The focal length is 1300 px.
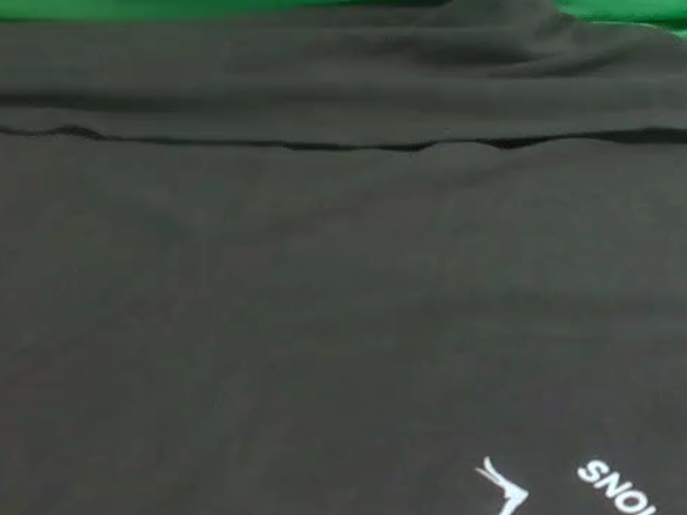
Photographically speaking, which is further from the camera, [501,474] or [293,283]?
[293,283]

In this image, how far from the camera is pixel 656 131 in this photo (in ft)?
1.794

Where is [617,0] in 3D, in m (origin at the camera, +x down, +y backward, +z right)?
(-0.132, -0.658, 0.139)

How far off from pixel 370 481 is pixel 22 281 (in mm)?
184

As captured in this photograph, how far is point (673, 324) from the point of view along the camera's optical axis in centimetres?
43.4

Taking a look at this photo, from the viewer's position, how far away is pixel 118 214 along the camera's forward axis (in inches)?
21.26

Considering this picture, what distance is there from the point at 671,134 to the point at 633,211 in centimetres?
6.4

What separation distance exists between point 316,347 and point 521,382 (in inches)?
2.92

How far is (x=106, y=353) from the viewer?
1.516 ft

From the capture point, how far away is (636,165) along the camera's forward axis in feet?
1.740

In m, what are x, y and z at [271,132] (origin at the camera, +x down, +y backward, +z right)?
(-0.055, -0.586, -0.031)

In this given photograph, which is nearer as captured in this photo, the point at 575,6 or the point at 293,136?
the point at 293,136

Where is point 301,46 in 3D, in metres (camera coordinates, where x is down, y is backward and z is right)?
(-0.104, -0.658, -0.020)

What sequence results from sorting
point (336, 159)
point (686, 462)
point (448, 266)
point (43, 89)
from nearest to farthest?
1. point (686, 462)
2. point (448, 266)
3. point (336, 159)
4. point (43, 89)

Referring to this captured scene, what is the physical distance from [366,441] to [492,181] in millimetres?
163

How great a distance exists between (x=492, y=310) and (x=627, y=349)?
0.172 feet

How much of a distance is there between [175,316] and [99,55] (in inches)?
9.40

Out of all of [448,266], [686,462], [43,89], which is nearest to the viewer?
[686,462]

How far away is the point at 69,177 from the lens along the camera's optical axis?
0.570 metres

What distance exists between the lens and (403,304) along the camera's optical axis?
0.463 metres

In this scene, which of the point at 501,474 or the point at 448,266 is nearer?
the point at 501,474

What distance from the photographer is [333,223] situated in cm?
51.7

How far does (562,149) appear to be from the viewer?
548mm
